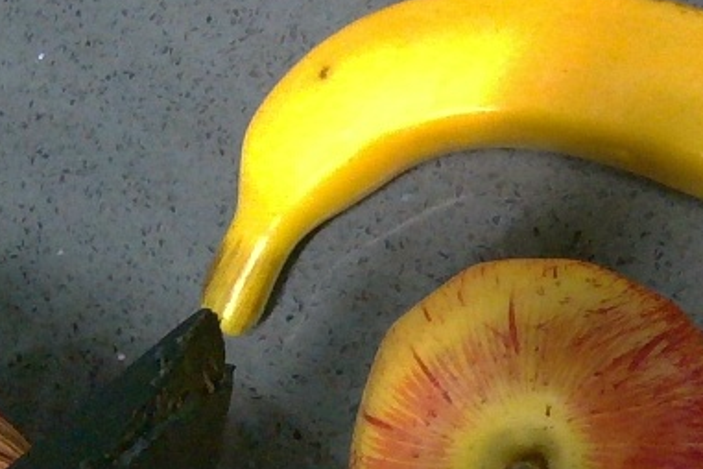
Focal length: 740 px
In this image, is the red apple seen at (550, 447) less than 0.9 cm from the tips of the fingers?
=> no
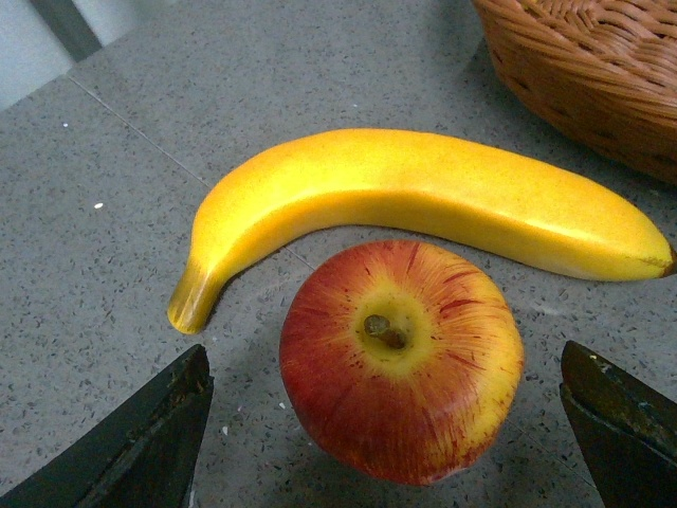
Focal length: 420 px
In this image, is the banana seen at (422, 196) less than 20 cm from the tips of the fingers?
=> yes
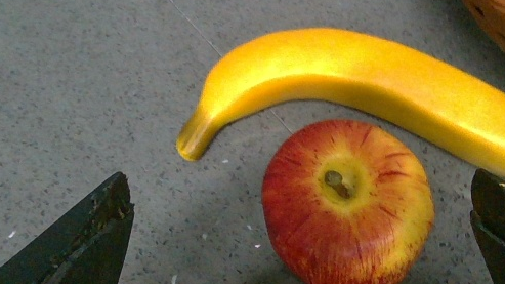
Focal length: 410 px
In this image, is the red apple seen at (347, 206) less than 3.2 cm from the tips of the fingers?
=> no
